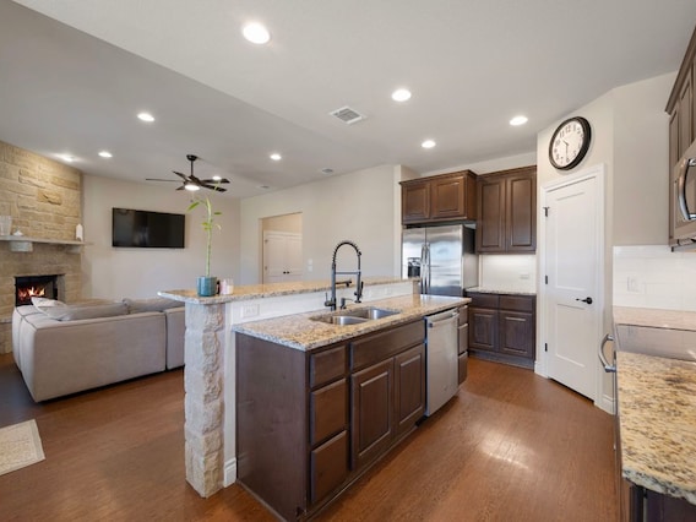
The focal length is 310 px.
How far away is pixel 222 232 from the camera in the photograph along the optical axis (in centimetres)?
764

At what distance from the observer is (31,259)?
15.7 ft

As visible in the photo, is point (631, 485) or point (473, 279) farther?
point (473, 279)

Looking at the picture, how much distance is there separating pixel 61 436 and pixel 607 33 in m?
4.70

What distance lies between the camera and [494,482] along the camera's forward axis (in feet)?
6.17

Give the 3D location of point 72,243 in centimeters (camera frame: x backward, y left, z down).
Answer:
(-523, 451, -29)

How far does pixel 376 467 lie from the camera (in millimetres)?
2036

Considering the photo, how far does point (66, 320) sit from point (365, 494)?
3.12 metres

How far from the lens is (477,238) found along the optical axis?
14.4 feet

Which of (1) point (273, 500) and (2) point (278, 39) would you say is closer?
(1) point (273, 500)

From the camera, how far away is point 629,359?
1235 millimetres

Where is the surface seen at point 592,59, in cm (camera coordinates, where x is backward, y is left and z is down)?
(-225, -177, -146)

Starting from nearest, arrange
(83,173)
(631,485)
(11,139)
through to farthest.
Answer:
(631,485), (11,139), (83,173)

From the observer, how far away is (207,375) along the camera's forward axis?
70.1 inches

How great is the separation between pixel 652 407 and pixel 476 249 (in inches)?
149

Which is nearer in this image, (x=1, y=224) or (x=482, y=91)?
(x=482, y=91)

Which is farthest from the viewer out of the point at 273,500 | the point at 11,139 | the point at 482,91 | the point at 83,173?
the point at 83,173

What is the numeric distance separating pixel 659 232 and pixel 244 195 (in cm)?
712

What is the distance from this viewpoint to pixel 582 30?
77.2 inches

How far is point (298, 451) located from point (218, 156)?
437 cm

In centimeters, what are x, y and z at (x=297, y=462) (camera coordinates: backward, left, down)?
(-154, 25, 98)

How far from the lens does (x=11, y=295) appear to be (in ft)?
14.8

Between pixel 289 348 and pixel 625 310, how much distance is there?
2.57 metres
